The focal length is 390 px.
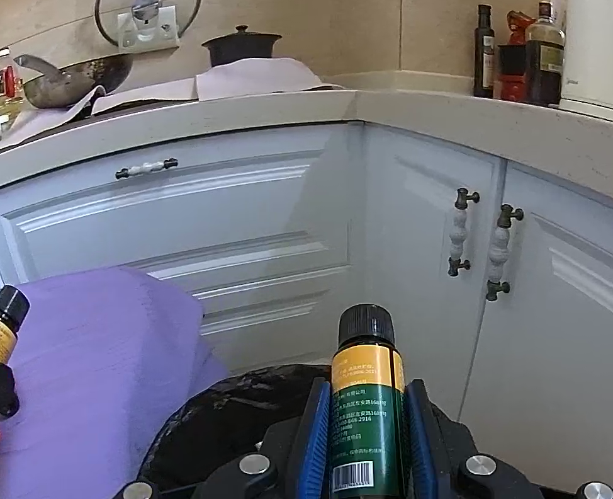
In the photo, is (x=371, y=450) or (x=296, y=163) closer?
(x=371, y=450)

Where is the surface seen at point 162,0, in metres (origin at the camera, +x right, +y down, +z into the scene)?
(-0.439, -0.713, 0.891)

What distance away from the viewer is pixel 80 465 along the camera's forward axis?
0.180 meters

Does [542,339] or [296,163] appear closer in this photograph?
[542,339]

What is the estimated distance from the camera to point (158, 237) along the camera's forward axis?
72.1 centimetres

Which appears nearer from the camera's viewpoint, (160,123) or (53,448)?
(53,448)

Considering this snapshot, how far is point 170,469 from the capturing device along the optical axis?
0.285m

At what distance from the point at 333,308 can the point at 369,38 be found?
0.691 m

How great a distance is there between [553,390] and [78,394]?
1.519 feet

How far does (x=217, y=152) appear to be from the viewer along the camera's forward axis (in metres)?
0.690

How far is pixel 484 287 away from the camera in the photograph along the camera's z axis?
45.4cm

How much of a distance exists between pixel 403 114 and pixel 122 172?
0.485 metres

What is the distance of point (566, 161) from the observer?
27.4cm

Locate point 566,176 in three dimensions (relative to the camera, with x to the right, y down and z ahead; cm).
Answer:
(22.1, -7.1, 27.9)

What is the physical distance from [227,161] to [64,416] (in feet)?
1.831

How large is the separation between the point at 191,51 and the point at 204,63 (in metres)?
0.060

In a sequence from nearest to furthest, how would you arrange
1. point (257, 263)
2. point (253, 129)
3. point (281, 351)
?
point (253, 129)
point (257, 263)
point (281, 351)

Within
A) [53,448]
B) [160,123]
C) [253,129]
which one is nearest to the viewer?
[53,448]

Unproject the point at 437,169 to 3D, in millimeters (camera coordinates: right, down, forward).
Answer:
(183, -117, 526)

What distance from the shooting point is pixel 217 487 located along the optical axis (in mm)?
67

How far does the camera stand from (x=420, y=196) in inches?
22.99

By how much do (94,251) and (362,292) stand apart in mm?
593

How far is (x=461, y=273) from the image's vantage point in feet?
1.644
